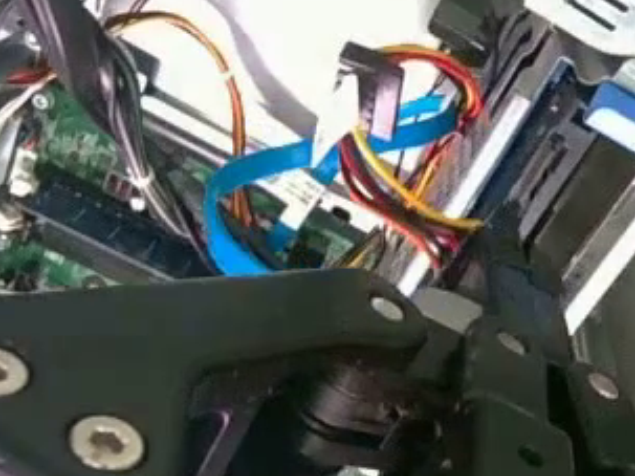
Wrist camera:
**Question:** Say the depth of the spot at pixel (x=550, y=133).
**Answer:** approx. 18.6 cm

**Question:** Which one is closer to the lens, the spot at pixel (x=506, y=143) or the spot at pixel (x=78, y=388), in this image?
**Answer:** the spot at pixel (x=78, y=388)

**Question:** Camera distance of the spot at pixel (x=130, y=433)?
**Answer:** approx. 7.4 cm

**Question:** Which is the more distant of the spot at pixel (x=436, y=309) and the spot at pixel (x=606, y=298)?
**Answer:** the spot at pixel (x=606, y=298)

**Question:** How far from the camera would you say the spot at pixel (x=562, y=219) is?
**Answer:** approx. 19.3 cm

**Question:** The spot at pixel (x=550, y=133) and the spot at pixel (x=562, y=219): distance?
**Answer:** approx. 2.1 cm

**Question:** What is the true 3D distance from the spot at pixel (x=436, y=309) to the spot at pixel (x=78, y=388)?
**Answer:** approx. 6.0 cm

